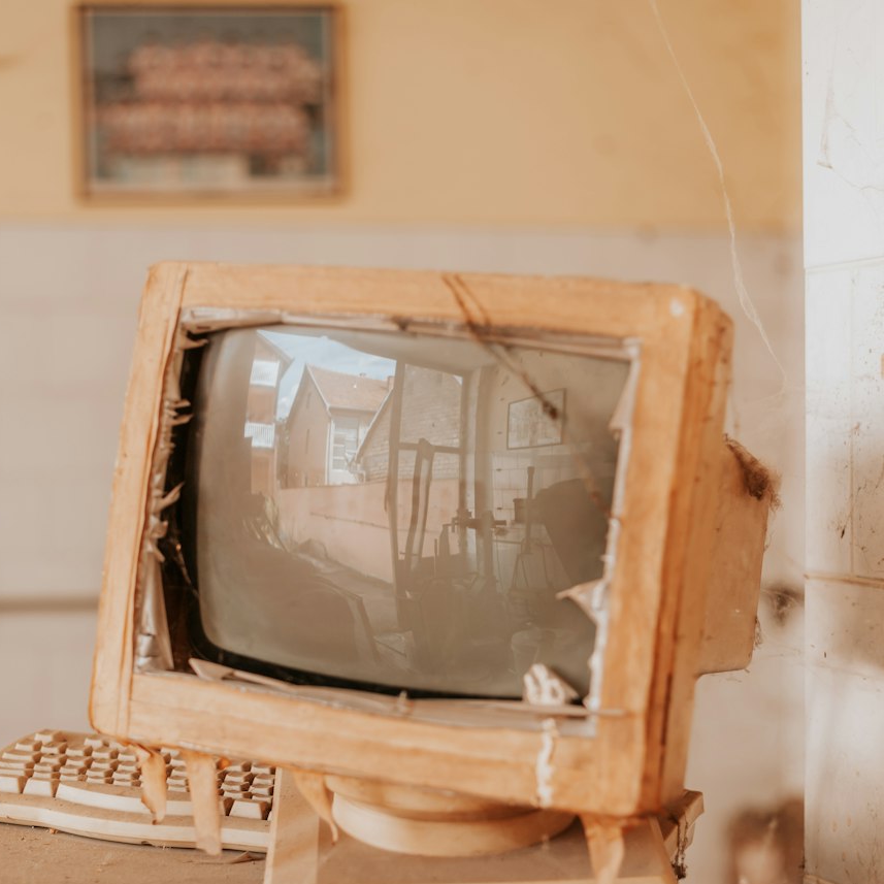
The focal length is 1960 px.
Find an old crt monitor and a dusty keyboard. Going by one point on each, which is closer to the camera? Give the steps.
Old crt monitor: pixel (426, 567), depth ~ 107.1 cm
Dusty keyboard: pixel (103, 792), depth ~ 122.8 cm
Compare the depths: 107.1 < 122.8
Closer: old crt monitor
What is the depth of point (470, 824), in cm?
111.2
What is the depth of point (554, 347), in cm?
100.9
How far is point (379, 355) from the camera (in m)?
1.047
